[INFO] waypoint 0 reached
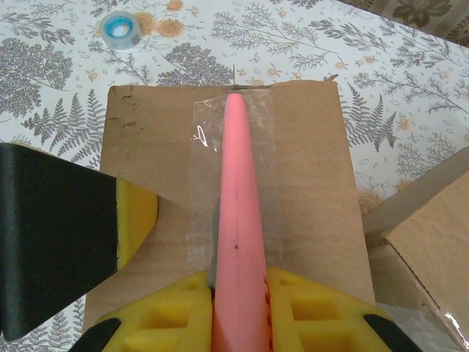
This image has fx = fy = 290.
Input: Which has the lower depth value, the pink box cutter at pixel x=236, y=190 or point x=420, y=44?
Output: The closer one is the pink box cutter at pixel x=236, y=190.
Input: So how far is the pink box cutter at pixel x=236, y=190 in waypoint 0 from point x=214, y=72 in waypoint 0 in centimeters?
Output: They're about 30.5 centimetres apart.
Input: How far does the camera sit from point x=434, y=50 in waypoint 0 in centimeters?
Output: It's 37.7 centimetres away.
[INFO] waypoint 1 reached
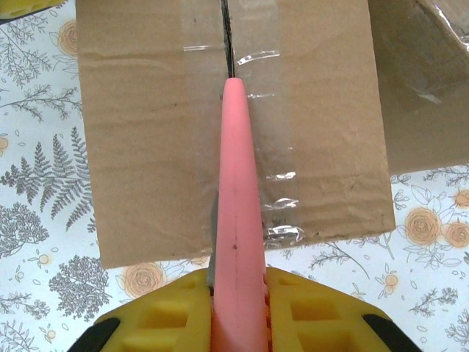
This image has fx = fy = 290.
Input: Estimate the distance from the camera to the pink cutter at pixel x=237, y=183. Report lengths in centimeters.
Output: About 8.7 centimetres from the camera.
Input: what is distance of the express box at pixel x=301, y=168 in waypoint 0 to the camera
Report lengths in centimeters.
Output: That's 15.4 centimetres.
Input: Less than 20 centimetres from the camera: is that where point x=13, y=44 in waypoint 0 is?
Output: No
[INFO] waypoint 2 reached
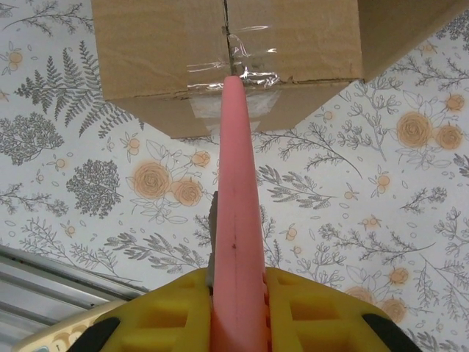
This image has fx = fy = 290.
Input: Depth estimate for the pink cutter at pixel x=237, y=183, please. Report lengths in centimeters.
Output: Estimated at 8.7 centimetres.
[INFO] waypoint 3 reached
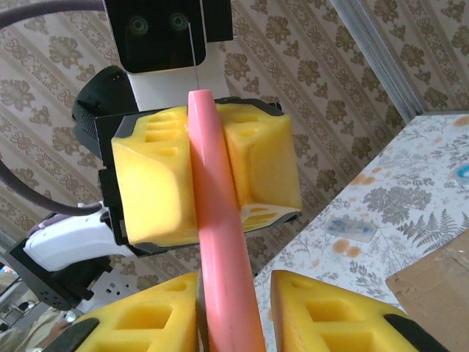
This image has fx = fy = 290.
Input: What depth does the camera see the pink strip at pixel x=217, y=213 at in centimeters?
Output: Roughly 7.0 centimetres from the viewpoint.
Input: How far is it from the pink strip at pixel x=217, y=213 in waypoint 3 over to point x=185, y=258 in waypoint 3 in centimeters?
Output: Estimated: 75.9 centimetres.
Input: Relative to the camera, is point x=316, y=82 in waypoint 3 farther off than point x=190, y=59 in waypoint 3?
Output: Yes
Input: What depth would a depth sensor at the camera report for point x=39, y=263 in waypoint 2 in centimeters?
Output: The camera is 30.5 centimetres from point x=39, y=263 in waypoint 2.
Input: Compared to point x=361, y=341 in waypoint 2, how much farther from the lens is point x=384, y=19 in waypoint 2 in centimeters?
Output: It's 17.1 centimetres farther away.
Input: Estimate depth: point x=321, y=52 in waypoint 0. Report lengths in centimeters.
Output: 37.3 centimetres.
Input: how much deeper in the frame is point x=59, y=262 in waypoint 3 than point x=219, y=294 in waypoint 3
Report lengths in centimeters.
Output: I'd say 29.7 centimetres.
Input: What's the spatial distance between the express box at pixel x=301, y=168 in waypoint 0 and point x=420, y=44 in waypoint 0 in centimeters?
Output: Roughly 35.7 centimetres in a straight line.
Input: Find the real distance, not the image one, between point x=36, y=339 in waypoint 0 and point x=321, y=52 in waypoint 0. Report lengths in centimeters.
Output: roughly 45.1 centimetres
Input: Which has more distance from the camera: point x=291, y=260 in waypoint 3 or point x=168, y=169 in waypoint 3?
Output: Point x=291, y=260 in waypoint 3 is more distant.
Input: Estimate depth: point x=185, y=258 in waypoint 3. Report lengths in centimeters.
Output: That's 78.5 centimetres.
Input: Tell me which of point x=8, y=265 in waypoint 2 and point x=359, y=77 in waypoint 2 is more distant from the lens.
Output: Point x=8, y=265 in waypoint 2, I'd say.
